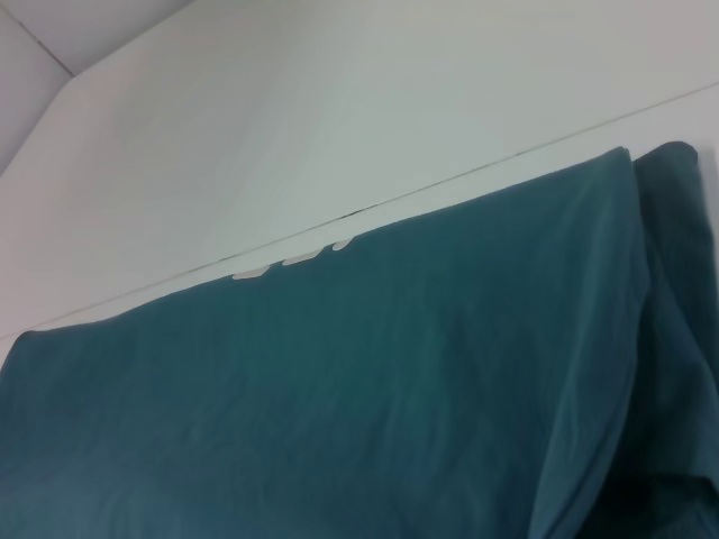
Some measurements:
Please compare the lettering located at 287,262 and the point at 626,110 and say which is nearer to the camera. the point at 626,110
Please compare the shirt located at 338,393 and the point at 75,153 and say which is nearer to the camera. the shirt located at 338,393
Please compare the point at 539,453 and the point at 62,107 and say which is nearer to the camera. the point at 539,453
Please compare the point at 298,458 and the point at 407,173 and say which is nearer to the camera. the point at 298,458
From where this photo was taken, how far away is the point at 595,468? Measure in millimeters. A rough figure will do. 243 mm
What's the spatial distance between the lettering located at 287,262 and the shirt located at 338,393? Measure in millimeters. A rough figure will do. 130 mm
